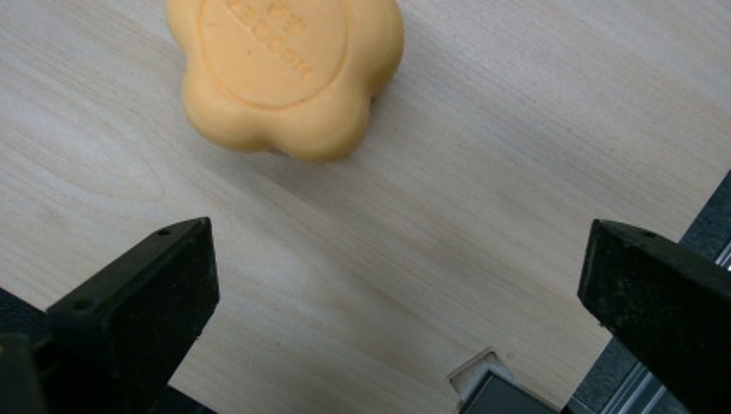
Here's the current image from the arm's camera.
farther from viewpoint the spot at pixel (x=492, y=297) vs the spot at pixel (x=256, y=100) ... The spot at pixel (x=492, y=297).
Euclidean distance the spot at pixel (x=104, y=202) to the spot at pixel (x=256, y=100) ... 8.0cm.
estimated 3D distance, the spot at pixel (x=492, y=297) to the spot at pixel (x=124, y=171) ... 14.0cm.
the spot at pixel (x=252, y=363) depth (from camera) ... 14.0cm.
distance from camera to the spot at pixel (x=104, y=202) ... 13.3cm.
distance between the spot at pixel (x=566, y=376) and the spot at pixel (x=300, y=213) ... 11.7cm.
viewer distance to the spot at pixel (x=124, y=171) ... 13.2cm.
